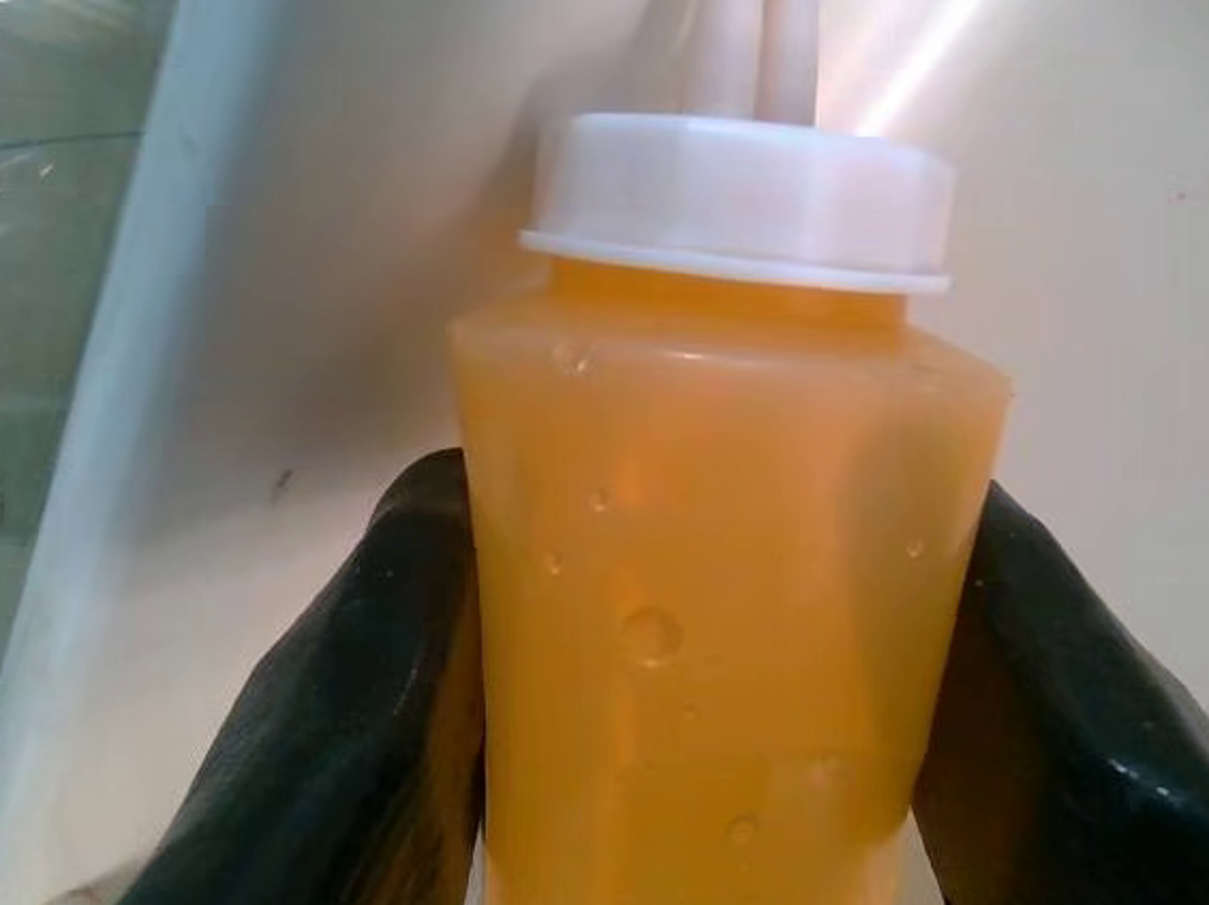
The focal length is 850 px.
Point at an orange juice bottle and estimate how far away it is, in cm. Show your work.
Location: (728, 574)
Endpoints: (476, 535), (972, 535)
Size in the image = 972 - 476 = 496 px
True size ≈ 3.9 cm
Depth = focal length × true size / size in the image = 850 × 3.9 / 496 = 6.7 cm
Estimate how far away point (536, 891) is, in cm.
7.3
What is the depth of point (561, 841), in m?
0.071
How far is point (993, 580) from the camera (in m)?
0.067
